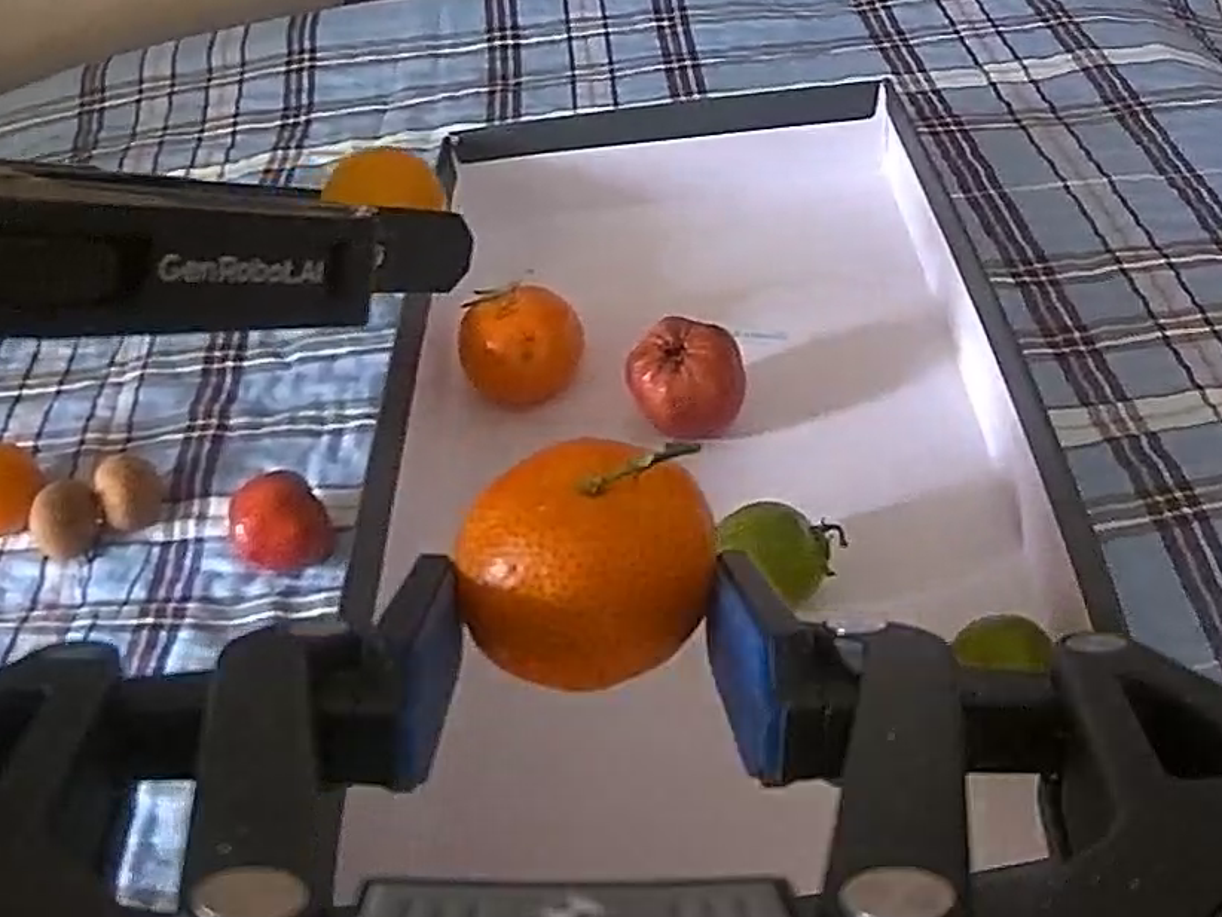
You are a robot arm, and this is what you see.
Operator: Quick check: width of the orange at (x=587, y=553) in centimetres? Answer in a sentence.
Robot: The orange at (x=587, y=553) is roughly 3.1 centimeters across.
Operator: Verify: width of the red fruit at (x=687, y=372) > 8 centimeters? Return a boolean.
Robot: False
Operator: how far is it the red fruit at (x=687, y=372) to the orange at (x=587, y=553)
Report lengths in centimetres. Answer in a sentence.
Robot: The orange at (x=587, y=553) lies at a distance from the red fruit at (x=687, y=372) of about 17.8 centimeters.
